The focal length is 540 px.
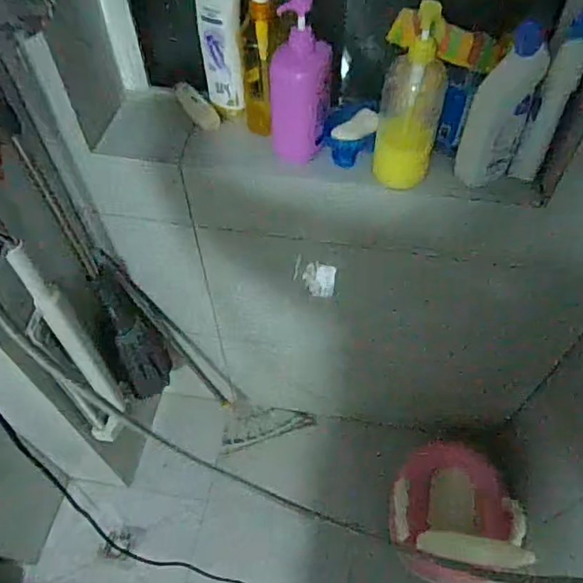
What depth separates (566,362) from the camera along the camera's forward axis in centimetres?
112.1

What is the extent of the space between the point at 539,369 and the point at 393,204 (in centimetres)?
53.0

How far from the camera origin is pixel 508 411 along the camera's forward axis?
125.5cm

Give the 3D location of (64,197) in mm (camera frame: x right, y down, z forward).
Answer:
(-395, -158, 962)

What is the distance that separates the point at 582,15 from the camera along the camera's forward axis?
74.7 centimetres

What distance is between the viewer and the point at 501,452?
50.03 inches

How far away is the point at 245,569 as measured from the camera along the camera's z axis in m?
1.399

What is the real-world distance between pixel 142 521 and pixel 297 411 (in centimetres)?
52.3

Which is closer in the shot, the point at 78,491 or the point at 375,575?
the point at 375,575

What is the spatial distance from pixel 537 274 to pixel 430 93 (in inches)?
21.44

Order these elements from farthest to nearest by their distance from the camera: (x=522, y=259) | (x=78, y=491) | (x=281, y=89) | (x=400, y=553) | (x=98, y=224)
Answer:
(x=78, y=491) > (x=400, y=553) > (x=522, y=259) > (x=98, y=224) > (x=281, y=89)

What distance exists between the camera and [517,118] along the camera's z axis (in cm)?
79.9

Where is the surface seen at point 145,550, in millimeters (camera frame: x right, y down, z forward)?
(-393, 705, 1414)

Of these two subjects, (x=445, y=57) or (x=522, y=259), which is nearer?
(x=445, y=57)

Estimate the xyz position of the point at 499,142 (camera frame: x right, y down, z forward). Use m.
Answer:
(0.321, -0.225, 0.829)

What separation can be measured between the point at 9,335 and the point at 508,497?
1134 mm

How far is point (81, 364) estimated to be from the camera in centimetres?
109.2

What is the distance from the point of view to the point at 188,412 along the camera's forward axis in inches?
95.87

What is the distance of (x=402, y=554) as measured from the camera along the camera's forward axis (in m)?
1.312

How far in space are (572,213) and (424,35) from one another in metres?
0.552

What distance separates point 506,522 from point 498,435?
208 millimetres

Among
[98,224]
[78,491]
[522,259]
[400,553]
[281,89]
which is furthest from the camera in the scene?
[78,491]

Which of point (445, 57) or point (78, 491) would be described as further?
point (78, 491)
